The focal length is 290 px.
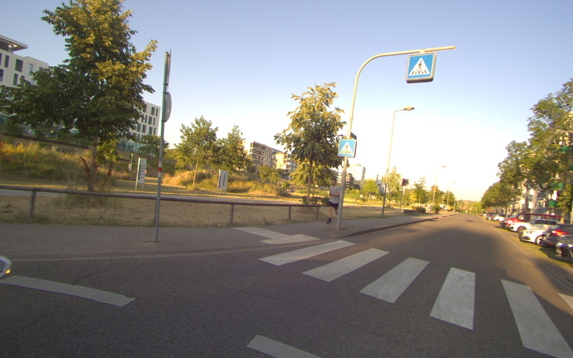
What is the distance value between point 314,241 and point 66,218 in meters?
6.42

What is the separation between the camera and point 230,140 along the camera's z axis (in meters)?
37.0

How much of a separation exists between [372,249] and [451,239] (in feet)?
26.3

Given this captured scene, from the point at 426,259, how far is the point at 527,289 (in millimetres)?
2233

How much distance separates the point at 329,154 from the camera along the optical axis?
14.7 m

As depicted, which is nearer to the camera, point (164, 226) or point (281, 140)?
point (164, 226)

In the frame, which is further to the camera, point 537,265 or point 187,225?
point 537,265

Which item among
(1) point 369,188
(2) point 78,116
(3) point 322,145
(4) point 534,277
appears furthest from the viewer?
(1) point 369,188

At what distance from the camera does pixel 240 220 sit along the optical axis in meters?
10.9

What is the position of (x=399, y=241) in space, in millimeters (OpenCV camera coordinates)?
(4112, 1941, 10844)

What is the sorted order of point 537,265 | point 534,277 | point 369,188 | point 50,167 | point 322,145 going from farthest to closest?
point 369,188, point 50,167, point 322,145, point 537,265, point 534,277

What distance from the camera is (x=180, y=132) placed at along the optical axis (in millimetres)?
27793

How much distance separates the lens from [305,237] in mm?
8876

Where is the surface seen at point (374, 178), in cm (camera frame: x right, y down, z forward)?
(1924, -189, 6541)

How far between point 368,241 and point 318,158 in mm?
5493

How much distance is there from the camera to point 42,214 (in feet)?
24.9

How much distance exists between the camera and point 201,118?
2702cm

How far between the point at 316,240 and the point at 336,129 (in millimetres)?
7338

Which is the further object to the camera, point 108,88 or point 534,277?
point 108,88

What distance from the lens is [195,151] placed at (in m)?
27.6

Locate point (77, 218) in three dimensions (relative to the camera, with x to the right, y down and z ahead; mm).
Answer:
(-5187, 750, 7255)

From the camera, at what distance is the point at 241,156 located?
121 ft

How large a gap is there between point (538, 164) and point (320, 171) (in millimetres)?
15437
